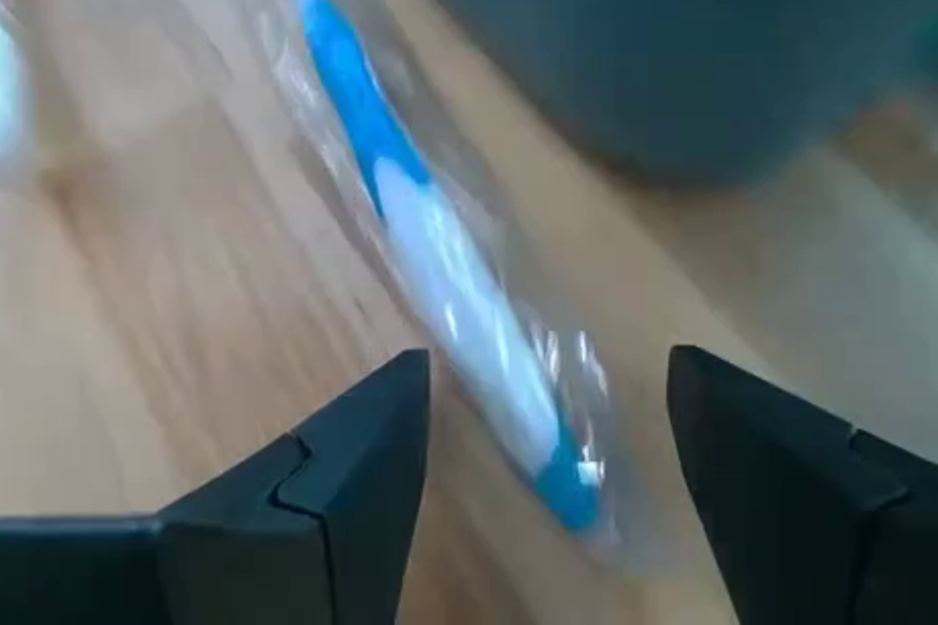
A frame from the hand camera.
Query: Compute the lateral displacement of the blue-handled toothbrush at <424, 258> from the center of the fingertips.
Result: 0.023 meters left
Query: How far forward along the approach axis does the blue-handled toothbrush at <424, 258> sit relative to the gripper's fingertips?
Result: 0.011 meters
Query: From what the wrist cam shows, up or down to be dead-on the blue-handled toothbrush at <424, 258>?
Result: up
